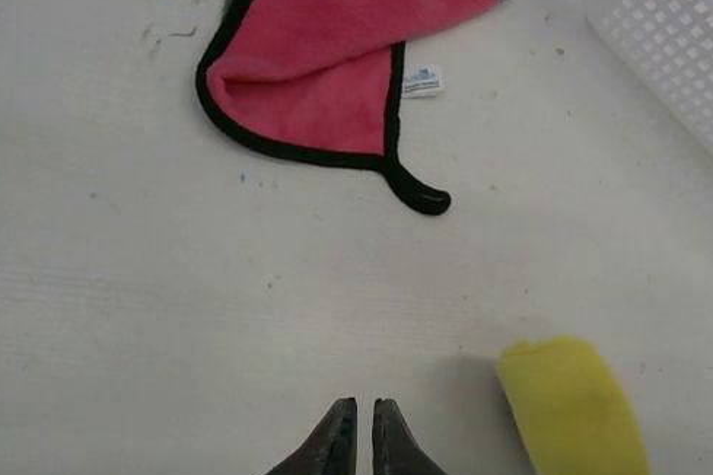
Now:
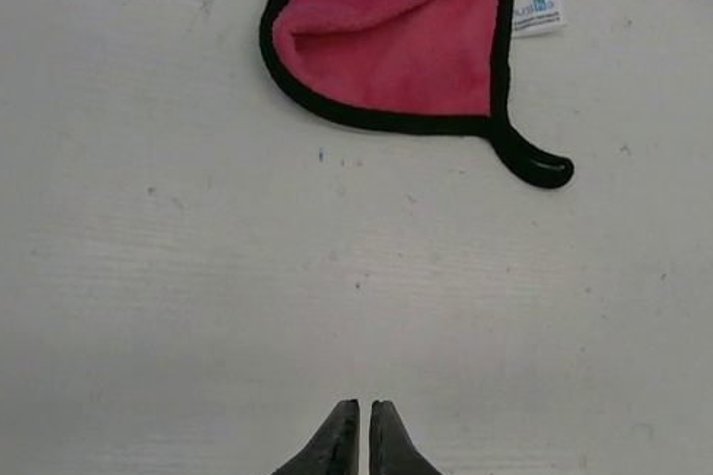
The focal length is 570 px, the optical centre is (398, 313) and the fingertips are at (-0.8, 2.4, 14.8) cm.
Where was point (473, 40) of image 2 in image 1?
[370, 96]
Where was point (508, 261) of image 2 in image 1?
[398, 272]
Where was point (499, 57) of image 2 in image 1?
[391, 111]
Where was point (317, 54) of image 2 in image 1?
[243, 96]
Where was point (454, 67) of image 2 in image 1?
[354, 115]
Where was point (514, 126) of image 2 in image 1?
[403, 165]
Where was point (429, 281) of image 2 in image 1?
[331, 285]
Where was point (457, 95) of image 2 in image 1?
[357, 137]
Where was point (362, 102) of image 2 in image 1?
[279, 137]
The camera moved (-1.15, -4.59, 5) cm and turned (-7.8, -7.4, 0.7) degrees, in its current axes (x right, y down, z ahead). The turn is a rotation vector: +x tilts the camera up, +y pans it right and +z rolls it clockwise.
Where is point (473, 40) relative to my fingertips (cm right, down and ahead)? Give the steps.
In image 1: (370, 96)
Lens distortion: small
Without the rotation = (370, 96) rotated by (7.8, 7.4, -0.7) degrees = (441, 1)
Parallax in y = 1 - 40 = -39 px
Pixels from centre = 1 - 313 = -312 px
Depth = (focal length · move down - pixels from centre · move ahead) / parallax = (570 · (-4.59) - (-312) · 5) / (-39) = (-2616.3 - (-1560)) / (-39) = -1056.3 / (-39) = 27.1 cm
Right of the camera ≈ 3.6 cm
Down from the camera ≈ -13.2 cm
Offset = (right, down, depth) - fingertips = (3.6, -13.2, 27.1) - (-0.8, 2.4, 14.8) = (4.4, -15.6, 12.3) cm
Between the fingers? no
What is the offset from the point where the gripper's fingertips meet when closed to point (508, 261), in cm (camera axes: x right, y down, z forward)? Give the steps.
In image 1: (398, 272)
Lens distortion: small
Without the rotation = (398, 272) rotated by (7.8, 7.4, -0.7) degrees = (472, 191)
Parallax in y = 191 - 261 = -70 px
Pixels from centre = 191 - 313 = -122 px
Depth = (focal length · move down - pixels from centre · move ahead) / parallax = (570 · (-4.59) - (-122) · 5) / (-70) = (-2616.3 - (-610)) / (-70) = -2006.3 / (-70) = 28.7 cm
Right of the camera = (x - centre x) · depth / focal length = (508 - 398) · 28.7 / 570 = 5.5 cm
Down from the camera = (y - centre y) · depth / focal length = (261 - 313) · 28.7 / 570 = -2.6 cm
Offset = (right, down, depth) - fingertips = (5.5, -2.6, 28.7) - (-0.8, 2.4, 14.8) = (6.3, -5.0, 13.9) cm
Between the fingers? no
